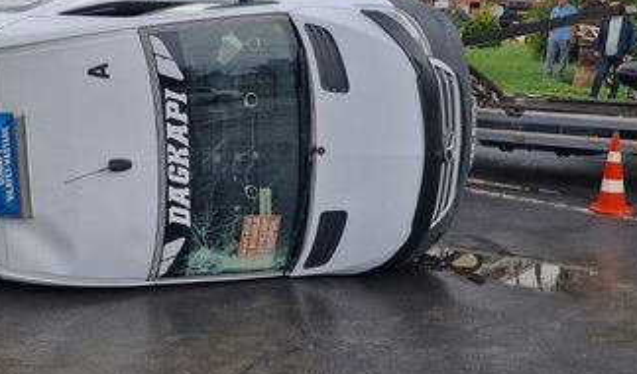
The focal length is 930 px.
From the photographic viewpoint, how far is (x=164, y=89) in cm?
492

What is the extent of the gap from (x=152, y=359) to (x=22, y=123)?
1.43m

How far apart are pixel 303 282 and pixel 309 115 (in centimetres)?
103

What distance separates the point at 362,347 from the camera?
465 cm

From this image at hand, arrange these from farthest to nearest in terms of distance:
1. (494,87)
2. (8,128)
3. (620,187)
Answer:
(494,87)
(620,187)
(8,128)

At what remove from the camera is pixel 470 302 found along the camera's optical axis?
5.37m

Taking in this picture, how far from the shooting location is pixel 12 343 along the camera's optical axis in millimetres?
4599

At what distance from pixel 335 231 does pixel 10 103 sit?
6.36ft

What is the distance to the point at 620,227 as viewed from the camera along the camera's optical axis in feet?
23.9

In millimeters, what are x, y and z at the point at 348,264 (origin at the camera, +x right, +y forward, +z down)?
(180, 5610, 461)

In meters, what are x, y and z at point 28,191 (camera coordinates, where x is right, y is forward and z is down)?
(-1.54, 4.92, 0.03)

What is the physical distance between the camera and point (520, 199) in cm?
820

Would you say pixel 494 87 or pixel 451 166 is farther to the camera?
pixel 494 87

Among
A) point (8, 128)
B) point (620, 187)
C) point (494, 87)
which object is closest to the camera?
point (8, 128)

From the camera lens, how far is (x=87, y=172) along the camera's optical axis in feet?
16.0

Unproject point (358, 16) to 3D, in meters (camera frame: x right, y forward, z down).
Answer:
(0.23, 5.31, -0.98)

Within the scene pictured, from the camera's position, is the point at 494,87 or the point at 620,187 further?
the point at 494,87

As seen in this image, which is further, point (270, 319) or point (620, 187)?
point (620, 187)

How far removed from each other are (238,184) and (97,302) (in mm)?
1012

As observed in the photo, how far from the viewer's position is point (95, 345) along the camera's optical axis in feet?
15.0

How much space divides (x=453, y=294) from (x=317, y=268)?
2.65ft

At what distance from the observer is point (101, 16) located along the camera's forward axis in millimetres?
5062

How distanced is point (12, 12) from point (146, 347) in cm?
205
